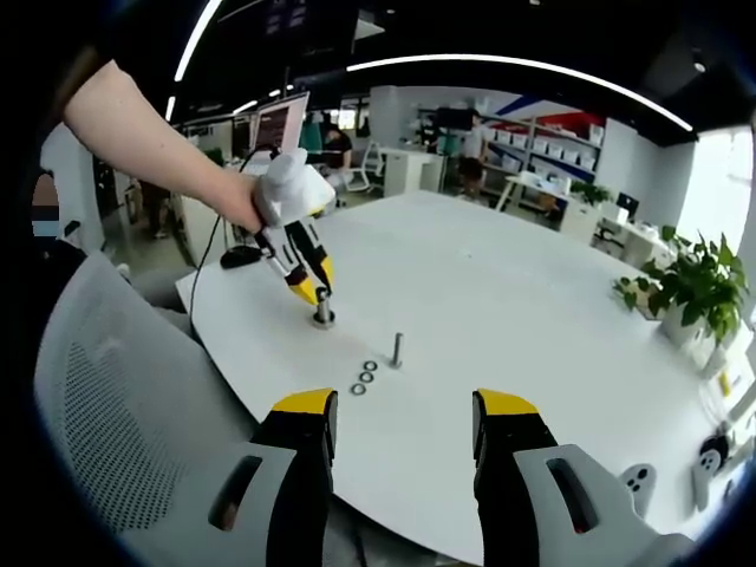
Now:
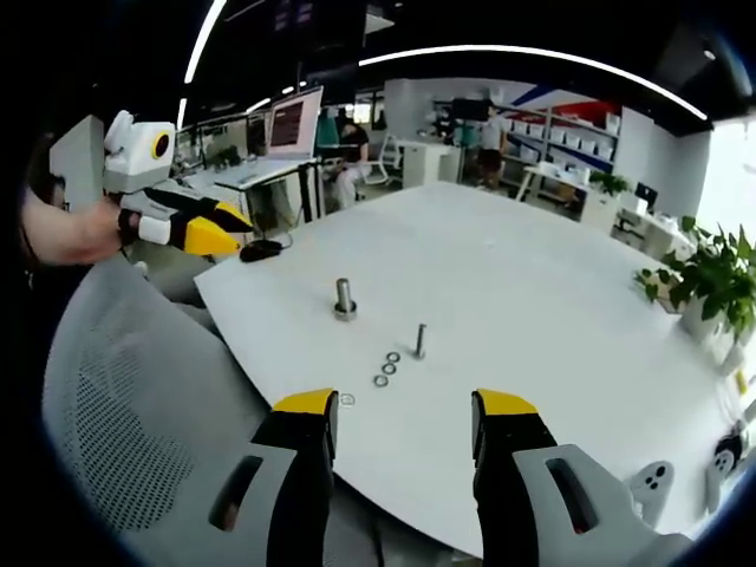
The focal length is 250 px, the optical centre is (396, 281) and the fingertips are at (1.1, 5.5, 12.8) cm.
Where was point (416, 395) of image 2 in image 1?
[395, 403]
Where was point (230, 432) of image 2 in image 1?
[214, 439]
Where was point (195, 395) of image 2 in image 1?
[178, 401]
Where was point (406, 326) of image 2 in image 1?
[384, 335]
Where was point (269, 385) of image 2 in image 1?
[249, 394]
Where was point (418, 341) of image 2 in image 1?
[395, 350]
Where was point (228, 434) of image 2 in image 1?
[212, 440]
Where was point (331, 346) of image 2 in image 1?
[309, 355]
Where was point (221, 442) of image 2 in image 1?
[206, 449]
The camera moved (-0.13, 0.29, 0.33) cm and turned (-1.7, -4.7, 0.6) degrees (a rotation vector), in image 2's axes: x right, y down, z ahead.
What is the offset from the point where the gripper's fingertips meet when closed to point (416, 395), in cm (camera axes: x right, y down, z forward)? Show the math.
Same point in image 1: (395, 403)
Lens distortion: small
Corrected for the turn = (395, 403) rotated by (1.7, 4.7, -0.6) degrees = (417, 394)
Shift in x = 417 − 416 = 1 px, too small to triangulate
Depth by eye ≈ 28.1 cm
Right of the camera ≈ 2.5 cm
Down from the camera ≈ 13.8 cm
Offset = (right, down, depth) − fingertips = (2.5, 13.8, 28.1) − (1.1, 5.5, 12.8) = (1.4, 8.3, 15.3) cm
Between the fingers? no
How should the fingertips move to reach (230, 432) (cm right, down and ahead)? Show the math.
Same point in image 1: (214, 439)
Lens distortion: too large to triangulate
Depth by eye ≈ 20.5 cm
Right of the camera ≈ -19.5 cm
Down from the camera ≈ 17.9 cm
Offset = (right, down, depth) − fingertips = (-19.5, 17.9, 20.5) − (1.1, 5.5, 12.8) = (-20.6, 12.4, 7.7) cm
Between the fingers? no
